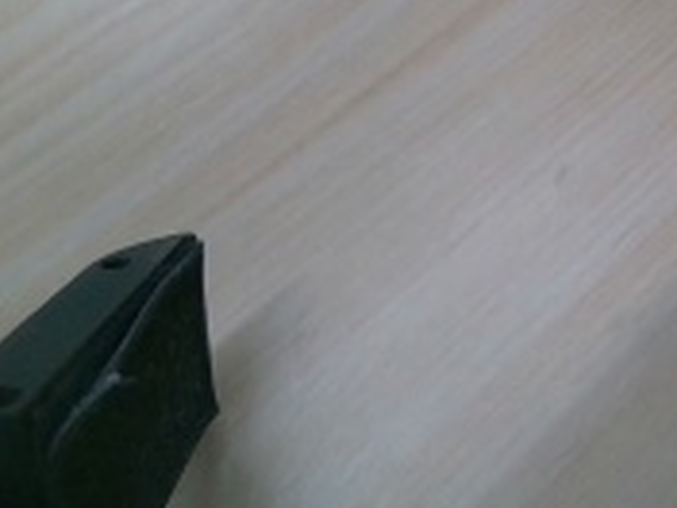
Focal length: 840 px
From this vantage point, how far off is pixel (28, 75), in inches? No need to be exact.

Somewhere near 5 inches.

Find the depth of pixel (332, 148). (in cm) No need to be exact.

Close to 13 centimeters.

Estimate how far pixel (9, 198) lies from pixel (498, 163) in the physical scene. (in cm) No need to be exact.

My estimate is 7 centimeters.

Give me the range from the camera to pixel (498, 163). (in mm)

125 millimeters from the camera.

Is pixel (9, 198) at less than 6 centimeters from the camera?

no

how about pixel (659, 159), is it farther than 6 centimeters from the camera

yes

